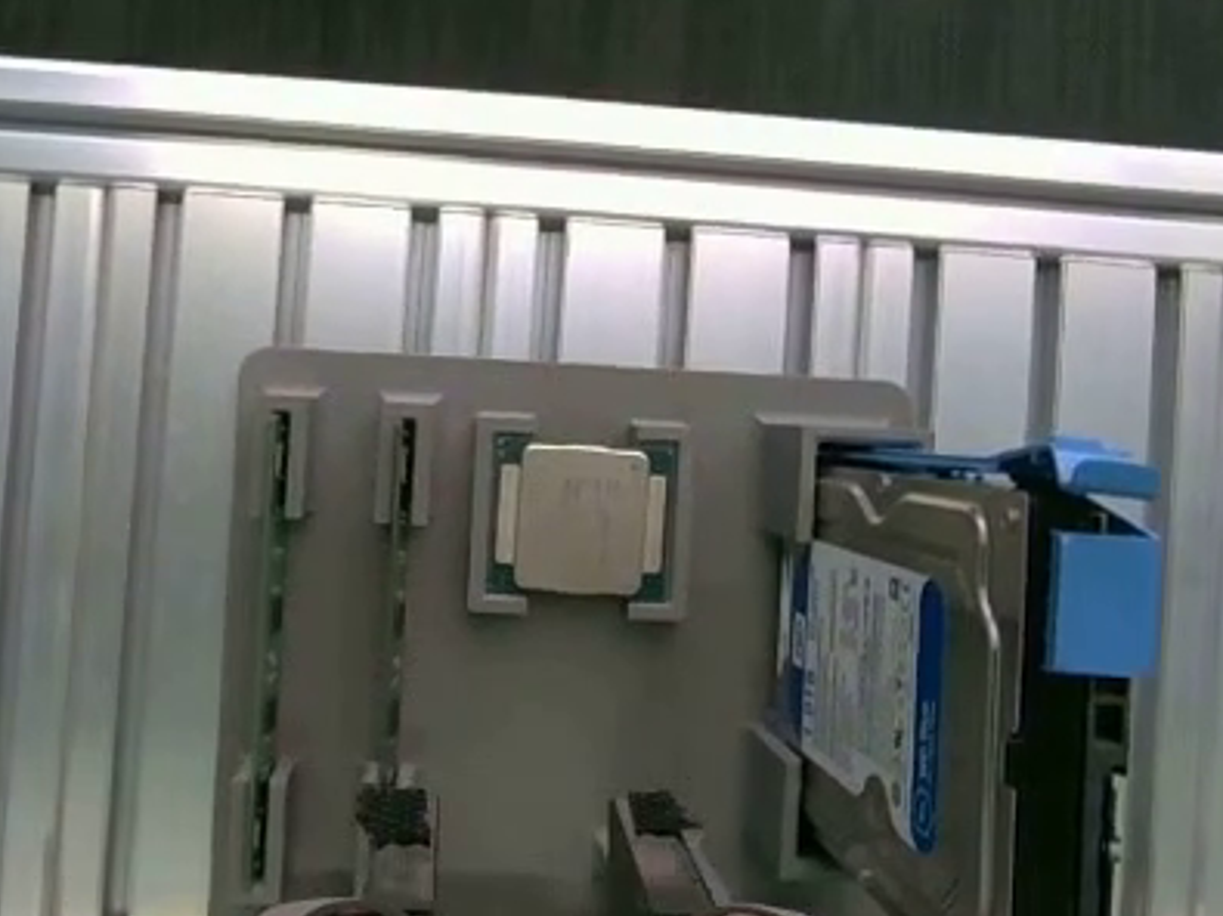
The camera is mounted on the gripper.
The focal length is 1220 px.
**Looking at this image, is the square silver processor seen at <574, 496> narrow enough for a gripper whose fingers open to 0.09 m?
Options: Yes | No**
Yes

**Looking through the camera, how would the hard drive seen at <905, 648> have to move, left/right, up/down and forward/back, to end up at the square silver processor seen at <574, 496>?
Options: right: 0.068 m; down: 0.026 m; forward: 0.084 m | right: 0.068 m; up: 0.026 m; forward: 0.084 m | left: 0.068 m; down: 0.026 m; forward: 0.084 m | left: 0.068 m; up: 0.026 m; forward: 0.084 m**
left: 0.068 m; up: 0.026 m; forward: 0.084 m

